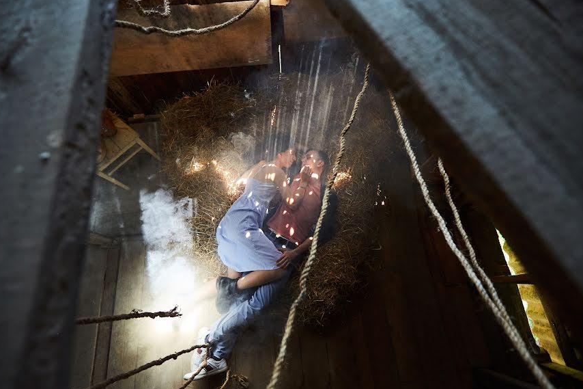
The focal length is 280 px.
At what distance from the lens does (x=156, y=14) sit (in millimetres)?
1800

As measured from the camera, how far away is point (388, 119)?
361cm

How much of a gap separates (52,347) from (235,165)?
3070mm

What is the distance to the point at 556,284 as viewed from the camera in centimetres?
54

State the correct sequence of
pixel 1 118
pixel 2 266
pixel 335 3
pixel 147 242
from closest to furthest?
pixel 2 266
pixel 1 118
pixel 335 3
pixel 147 242

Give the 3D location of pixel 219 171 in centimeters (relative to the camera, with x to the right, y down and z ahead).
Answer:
(-87, -27, 340)

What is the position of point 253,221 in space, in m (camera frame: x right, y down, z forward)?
(-0.41, 0.28, 3.04)

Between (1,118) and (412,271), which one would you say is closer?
(1,118)

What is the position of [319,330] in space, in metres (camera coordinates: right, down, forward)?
(0.28, 1.39, 2.92)

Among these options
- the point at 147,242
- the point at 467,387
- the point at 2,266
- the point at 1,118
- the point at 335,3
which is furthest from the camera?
the point at 147,242

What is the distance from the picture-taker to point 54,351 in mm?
485

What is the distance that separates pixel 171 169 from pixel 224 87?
1.26 metres

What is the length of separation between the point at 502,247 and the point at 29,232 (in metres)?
3.89

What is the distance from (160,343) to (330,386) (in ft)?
5.76

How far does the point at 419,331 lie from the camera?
9.64ft

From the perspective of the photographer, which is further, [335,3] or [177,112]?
[177,112]

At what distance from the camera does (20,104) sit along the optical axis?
61 cm

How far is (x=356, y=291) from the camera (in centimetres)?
295

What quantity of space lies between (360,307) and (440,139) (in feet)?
8.91

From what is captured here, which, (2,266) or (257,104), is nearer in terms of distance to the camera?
(2,266)

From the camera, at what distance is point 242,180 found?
3371 millimetres

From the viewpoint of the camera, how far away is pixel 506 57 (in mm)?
651

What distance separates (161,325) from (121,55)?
264 centimetres
